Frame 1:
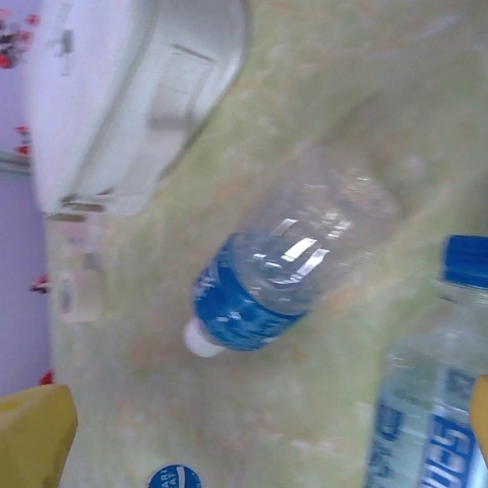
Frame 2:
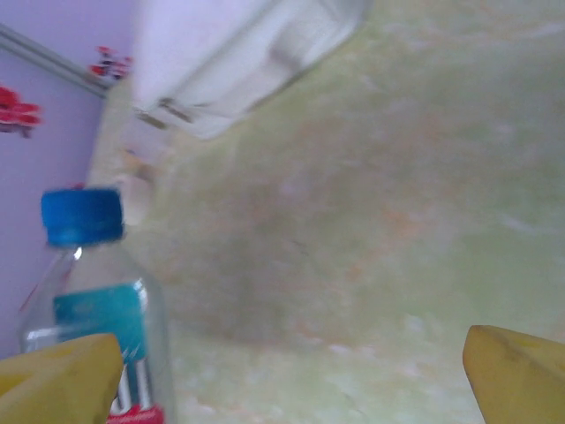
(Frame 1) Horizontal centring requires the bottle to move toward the left.
